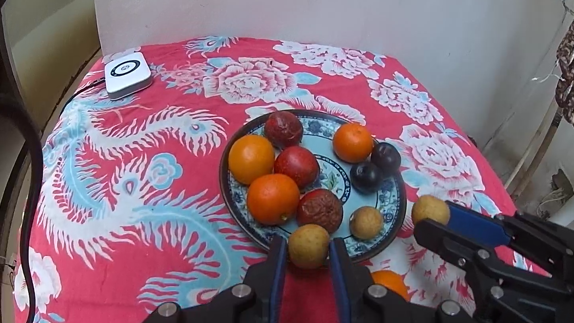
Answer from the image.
Which side should I shove the blue patterned plate near (389, 199) from, right or left, so it slides out of the frame across the closer side edge?
(a) left
(b) right
(a)
If someone looks at this photo as it is, which side, left or right, should they search for the blue patterned plate near (389, 199)?
(a) left
(b) right
(b)
